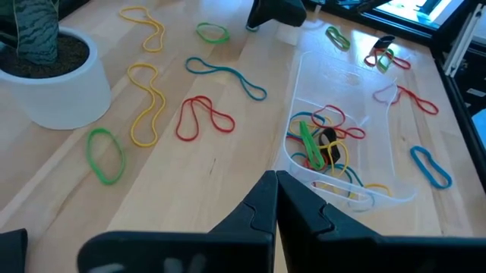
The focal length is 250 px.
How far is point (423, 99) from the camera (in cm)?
47.1
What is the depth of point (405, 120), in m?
0.422
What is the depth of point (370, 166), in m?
0.347
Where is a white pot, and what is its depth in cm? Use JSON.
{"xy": [64, 101], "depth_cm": 25.5}
